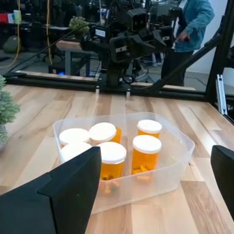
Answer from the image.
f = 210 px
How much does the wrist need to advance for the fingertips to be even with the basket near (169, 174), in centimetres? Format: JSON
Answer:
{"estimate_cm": 18.0}
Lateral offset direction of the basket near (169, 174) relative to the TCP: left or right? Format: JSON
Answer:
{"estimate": "right"}
